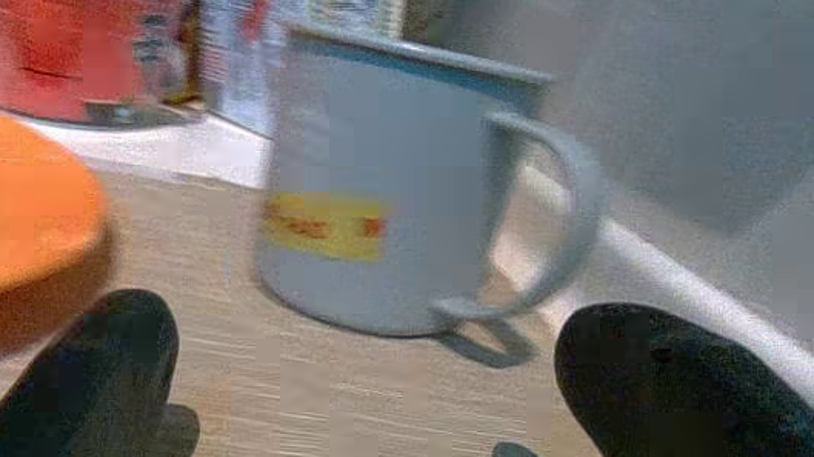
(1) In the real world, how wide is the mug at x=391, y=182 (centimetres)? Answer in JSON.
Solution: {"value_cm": 8.8}
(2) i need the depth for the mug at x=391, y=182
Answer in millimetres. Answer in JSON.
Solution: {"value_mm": 159}
